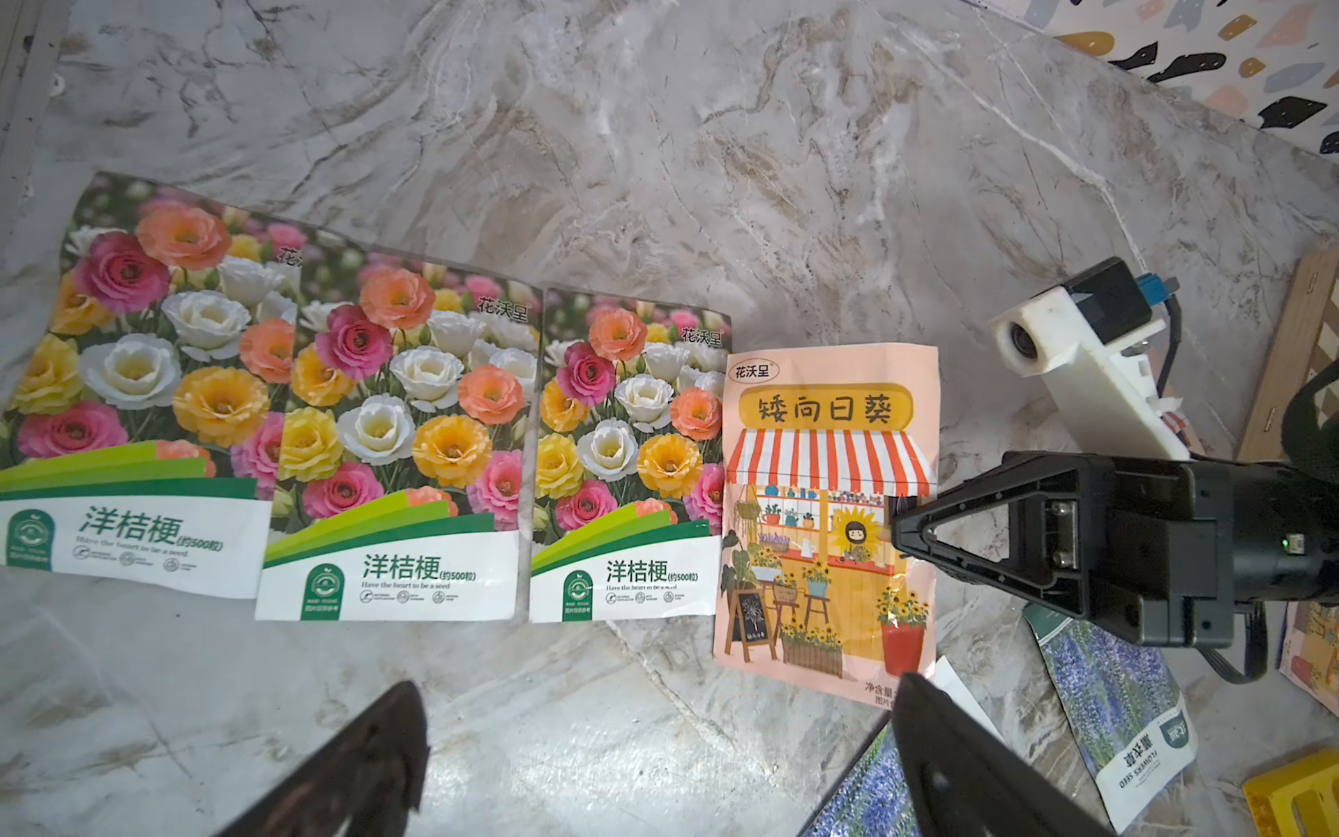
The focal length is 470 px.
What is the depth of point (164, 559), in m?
0.211
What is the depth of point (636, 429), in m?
0.277
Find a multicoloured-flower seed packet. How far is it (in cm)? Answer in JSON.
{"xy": [630, 475], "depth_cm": 27.3}
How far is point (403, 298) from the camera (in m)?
0.250
